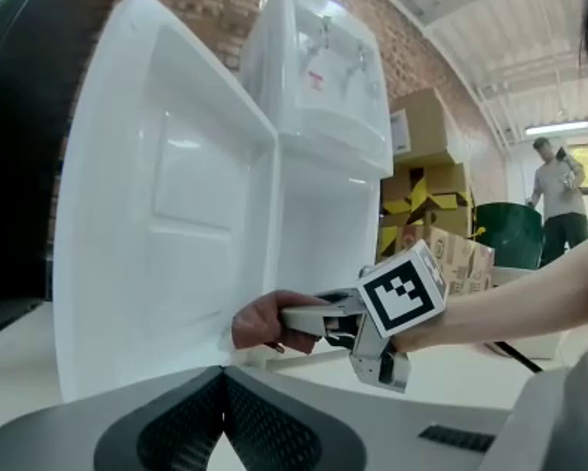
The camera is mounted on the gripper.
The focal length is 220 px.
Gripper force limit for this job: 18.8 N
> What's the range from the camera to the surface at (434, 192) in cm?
78.8
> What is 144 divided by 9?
144 divided by 9 is 16.
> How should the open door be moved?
Swing it gently on its hinge.
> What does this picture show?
A hand-held gripper with a square black-and-white marker holds a reddish-brown cloth against the open door of a white water dispenser, with cardboard boxes and a person in the background.
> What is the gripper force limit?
18.8 N
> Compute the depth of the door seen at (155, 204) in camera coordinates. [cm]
17.2
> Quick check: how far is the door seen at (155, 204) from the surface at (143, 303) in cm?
9.1
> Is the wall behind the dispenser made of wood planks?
No, it's brick.
